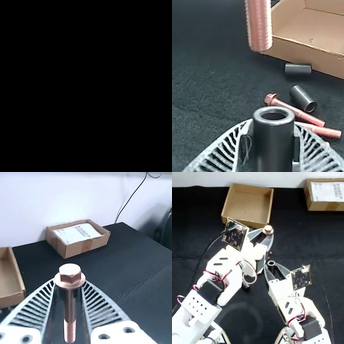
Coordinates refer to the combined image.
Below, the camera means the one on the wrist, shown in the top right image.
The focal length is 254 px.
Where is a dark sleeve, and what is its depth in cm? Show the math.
Position in the image: (273, 148)
Edges: (254, 148), (293, 148)
Span in pixels = 293 − 254 = 39 px
Real span ≈ 1.9 cm
Distance = focal length × real span / span in pixels = 254 × 1.9 / 39 = 12.4 cm
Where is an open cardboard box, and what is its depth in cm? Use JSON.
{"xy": [313, 56], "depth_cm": 33.9}
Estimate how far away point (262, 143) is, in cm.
12.1
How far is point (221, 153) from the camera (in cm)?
10.6
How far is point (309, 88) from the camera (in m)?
0.340
